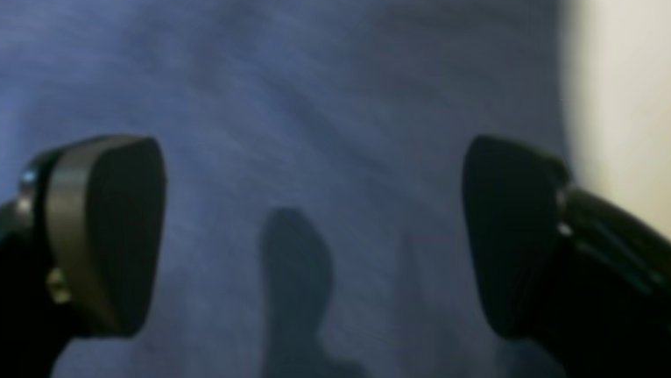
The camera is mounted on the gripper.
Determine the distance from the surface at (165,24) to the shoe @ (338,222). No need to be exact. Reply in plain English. I don't see the shoe anywhere in the frame.
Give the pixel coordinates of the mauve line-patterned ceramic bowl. The camera can't see the mauve line-patterned ceramic bowl from here.
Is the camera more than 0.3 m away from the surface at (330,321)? no
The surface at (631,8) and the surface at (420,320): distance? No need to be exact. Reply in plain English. Straight line: 0.15 m.
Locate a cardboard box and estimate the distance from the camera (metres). I can't answer that: there isn't a cardboard box in the photo.
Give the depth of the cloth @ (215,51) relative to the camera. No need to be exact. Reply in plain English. Depth: 0.22 m.
